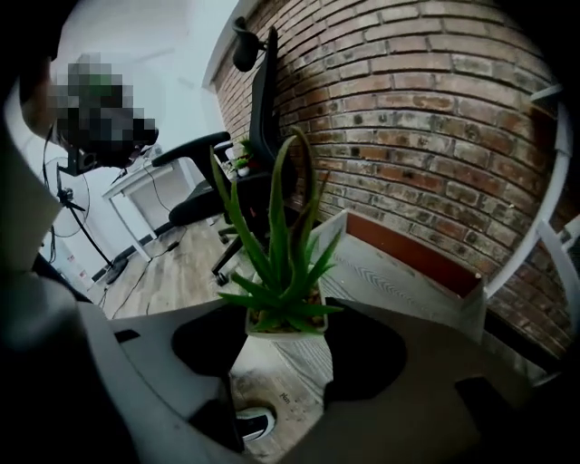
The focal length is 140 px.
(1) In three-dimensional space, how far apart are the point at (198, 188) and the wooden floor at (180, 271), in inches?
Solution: 25.3 inches
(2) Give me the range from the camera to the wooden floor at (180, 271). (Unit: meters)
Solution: 0.854 meters
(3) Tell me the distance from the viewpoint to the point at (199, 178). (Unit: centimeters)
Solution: 146.8 centimeters
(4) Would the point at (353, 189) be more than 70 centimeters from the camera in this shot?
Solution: no
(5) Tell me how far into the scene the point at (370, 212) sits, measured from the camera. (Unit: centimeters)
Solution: 52.9 centimeters
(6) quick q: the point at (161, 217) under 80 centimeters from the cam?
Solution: no
